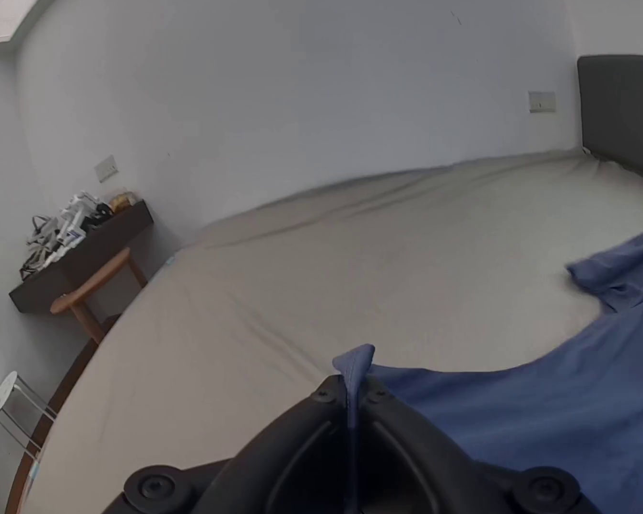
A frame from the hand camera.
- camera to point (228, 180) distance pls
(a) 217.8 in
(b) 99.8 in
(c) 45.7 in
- c
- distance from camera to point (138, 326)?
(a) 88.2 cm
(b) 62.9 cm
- b
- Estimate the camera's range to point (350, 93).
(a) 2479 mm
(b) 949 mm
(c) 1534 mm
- b
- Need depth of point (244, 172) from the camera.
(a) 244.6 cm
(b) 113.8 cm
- b
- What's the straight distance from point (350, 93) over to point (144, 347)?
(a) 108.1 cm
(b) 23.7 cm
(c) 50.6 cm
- a
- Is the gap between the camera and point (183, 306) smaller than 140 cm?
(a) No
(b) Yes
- b
